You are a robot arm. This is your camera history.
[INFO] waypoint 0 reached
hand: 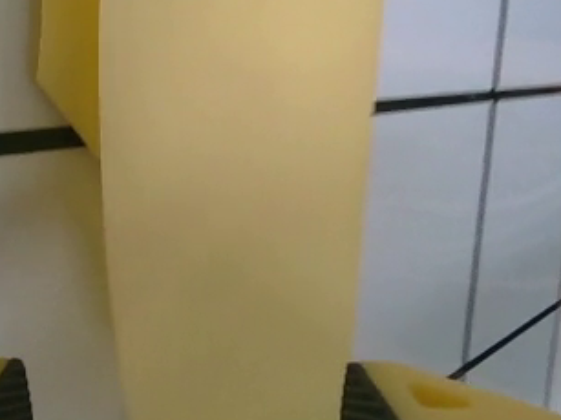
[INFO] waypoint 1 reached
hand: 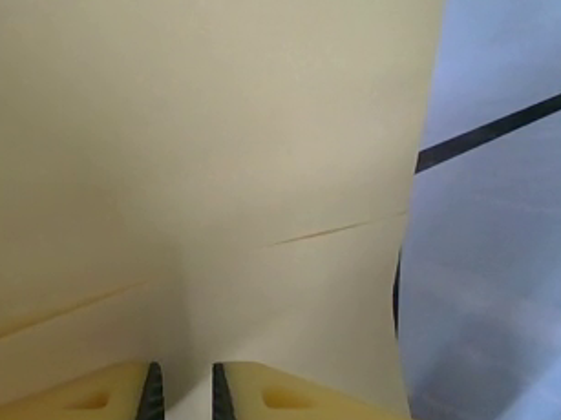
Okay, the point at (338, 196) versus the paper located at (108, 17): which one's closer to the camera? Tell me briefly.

The paper located at (108, 17) is in front.

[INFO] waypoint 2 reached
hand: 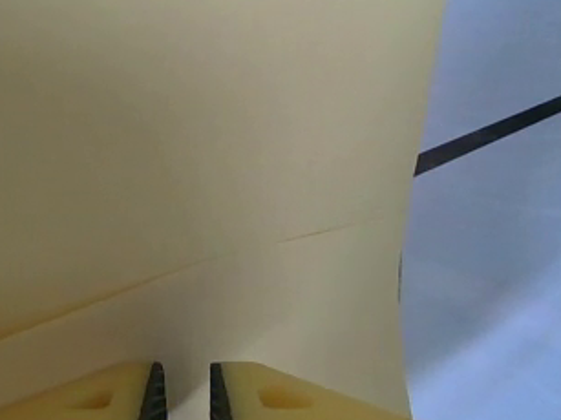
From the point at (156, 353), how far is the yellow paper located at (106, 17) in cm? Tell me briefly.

The distance is about 4.3 centimeters.

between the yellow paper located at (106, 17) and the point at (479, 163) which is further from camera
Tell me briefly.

It would be the point at (479, 163).

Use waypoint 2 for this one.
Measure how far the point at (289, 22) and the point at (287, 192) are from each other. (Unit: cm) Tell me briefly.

My estimate is 2.4 centimeters.

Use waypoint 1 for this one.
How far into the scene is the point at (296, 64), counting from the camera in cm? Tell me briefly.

It's about 10.1 centimeters away.

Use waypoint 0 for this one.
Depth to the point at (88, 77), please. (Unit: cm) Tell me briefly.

Roughly 11.6 centimeters from the viewpoint.

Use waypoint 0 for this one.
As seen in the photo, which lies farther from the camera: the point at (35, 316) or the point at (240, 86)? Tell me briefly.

the point at (240, 86)

